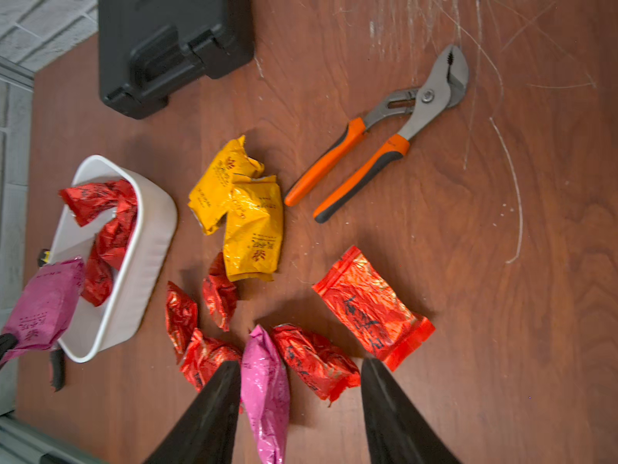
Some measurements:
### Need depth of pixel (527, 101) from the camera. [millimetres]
Roughly 213 mm.

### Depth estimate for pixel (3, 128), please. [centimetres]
Roughly 59.0 cm.

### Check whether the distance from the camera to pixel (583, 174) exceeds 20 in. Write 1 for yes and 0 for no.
0

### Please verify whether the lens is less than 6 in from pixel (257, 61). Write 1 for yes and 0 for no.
0

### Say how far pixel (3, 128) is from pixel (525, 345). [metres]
Roughly 1.012 m.

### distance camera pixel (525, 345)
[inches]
Roughly 8.0 in.

